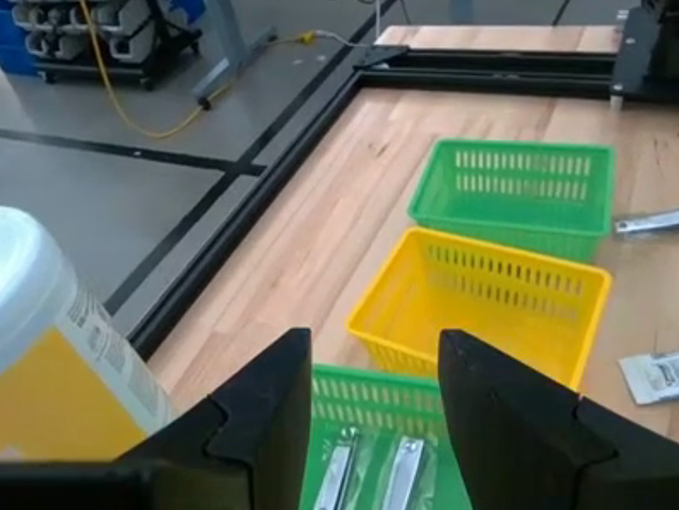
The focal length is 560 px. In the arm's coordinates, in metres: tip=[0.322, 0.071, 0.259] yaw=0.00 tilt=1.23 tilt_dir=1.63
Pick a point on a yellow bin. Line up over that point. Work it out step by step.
Yellow bin: at (522, 298)
Spot straight below the gripper: below the image
Gap right in the image ~ 0.100 m
Gap up in the image ~ 0.235 m
Image right, in the arm's axes = (cos(yaw), sin(yaw)) = (cos(0.00), sin(0.00)) = (1.000, 0.000)
Image up, in the arm's axes = (-sin(yaw), cos(yaw)) = (0.000, 1.000)
Move = gap right * image right + gap up * image up = 0.100 * (1.000, 0.000) + 0.235 * (0.000, 1.000) = (0.100, 0.235) m
New position = tip + move = (0.322, 0.071) + (0.100, 0.235) = (0.422, 0.306) m
Length of the move = sqrt(0.100**2 + 0.235**2) = 0.255 m
Lined up already (within 0.02 m)? 0.255 >= 0.02, so no
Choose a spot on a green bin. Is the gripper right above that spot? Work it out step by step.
Green bin: at (512, 194)
Spot straight below the gripper: below the image
Gap right in the image ~ 0.126 m
Gap up in the image ~ 0.368 m
Image right, in the arm's axes = (cos(yaw), sin(yaw)) = (cos(0.00), sin(0.00)) = (1.000, 0.000)
Image up, in the arm's axes = (-sin(yaw), cos(yaw)) = (0.000, 1.000)
Move = gap right * image right + gap up * image up = 0.126 * (1.000, 0.000) + 0.368 * (0.000, 1.000) = (0.126, 0.368) m
New position = tip + move = (0.322, 0.071) + (0.126, 0.368) = (0.448, 0.439) m
Length of the move = sqrt(0.126**2 + 0.368**2) = 0.389 m
Lined up (within 0.02 m)? 0.389 >= 0.02, so no
